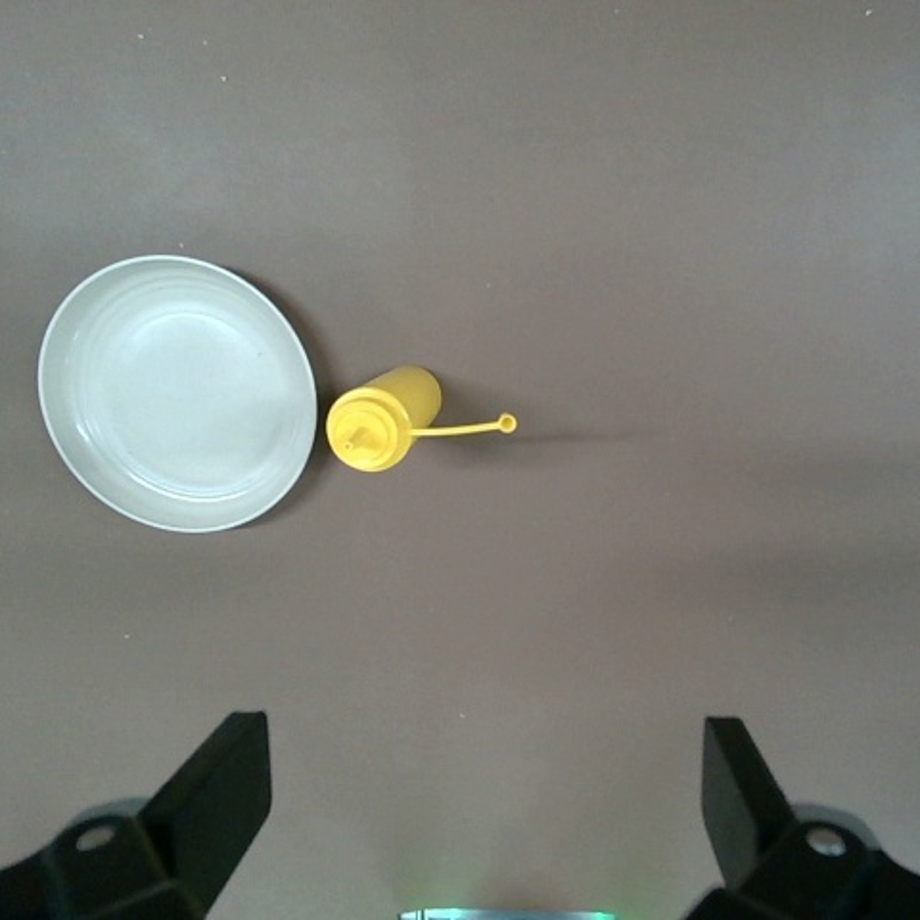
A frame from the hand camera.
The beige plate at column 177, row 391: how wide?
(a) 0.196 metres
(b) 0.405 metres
a
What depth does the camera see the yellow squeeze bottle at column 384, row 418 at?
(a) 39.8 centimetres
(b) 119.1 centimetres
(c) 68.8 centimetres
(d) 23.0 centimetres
a
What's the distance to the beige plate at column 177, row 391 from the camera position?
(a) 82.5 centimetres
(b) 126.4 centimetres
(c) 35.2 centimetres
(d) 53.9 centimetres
d
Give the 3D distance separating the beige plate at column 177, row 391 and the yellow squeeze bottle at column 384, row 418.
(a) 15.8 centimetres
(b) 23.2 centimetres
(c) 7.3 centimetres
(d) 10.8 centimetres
b
